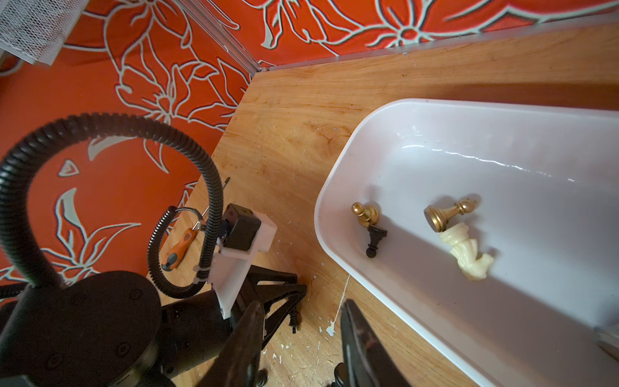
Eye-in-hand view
1. From the wrist camera, does the black pawn at (374,241) show up left or right of the gripper?
right
2. The storage box at (436,134) — how much sideways and how much up or down to line up in mm?
137 right, then 34 up
3. Side offset from my fingertips to the cream knight at (466,255) in mm?
136 right
4. Must the end effector translate rightward to align with the gold pawn at (363,213)? Answer yes or no.
Yes.
5. How far is the black pawn at (374,241) from me, looking through this camera in mm?
238
6. How far ahead of your fingertips is the cream knight at (466,255), counting only the way the gripper faces in mm?
78
